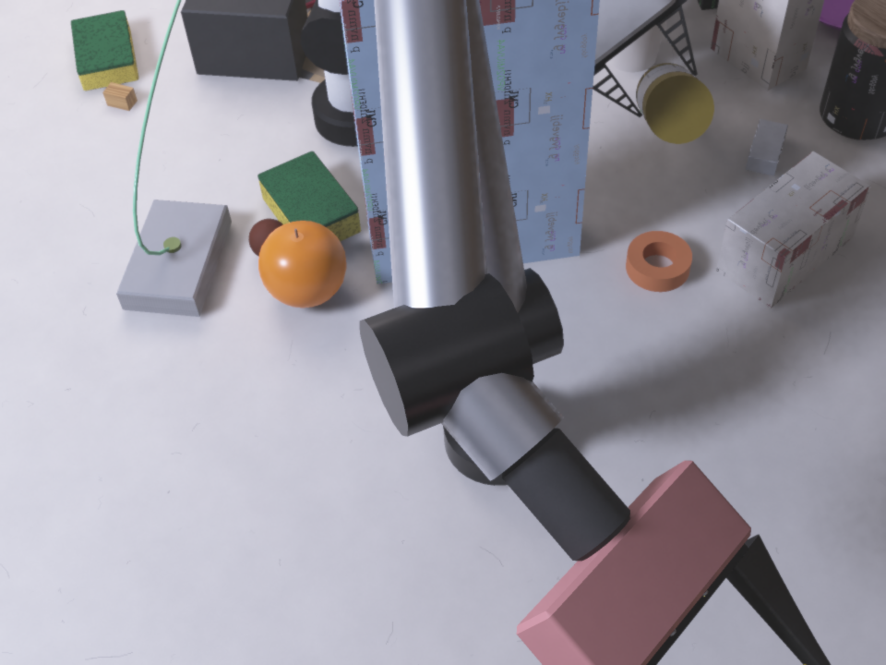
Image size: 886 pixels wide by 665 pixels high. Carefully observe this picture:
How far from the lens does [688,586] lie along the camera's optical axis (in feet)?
2.124

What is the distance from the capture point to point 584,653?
1.974 feet

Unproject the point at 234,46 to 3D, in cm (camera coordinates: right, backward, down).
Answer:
(-22.6, -129.3, -31.0)

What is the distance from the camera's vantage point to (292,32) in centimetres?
127.7

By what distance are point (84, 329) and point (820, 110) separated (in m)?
0.778

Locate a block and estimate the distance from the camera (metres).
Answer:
[120, 96], 1.290 metres

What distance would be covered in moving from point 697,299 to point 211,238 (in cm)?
46.5

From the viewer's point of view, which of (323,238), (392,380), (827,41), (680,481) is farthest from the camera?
(827,41)

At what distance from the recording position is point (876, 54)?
1.142m

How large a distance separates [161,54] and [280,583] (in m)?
0.496

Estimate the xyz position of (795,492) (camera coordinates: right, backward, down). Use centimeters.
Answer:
(29.1, -98.3, 13.2)

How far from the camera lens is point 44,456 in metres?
1.033

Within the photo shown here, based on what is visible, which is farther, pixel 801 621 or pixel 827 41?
pixel 827 41

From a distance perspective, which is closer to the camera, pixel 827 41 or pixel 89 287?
pixel 89 287

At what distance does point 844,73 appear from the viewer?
1.180 meters

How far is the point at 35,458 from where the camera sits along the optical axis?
3.386 feet

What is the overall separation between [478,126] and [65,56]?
759 mm

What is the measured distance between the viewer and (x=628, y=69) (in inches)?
51.49
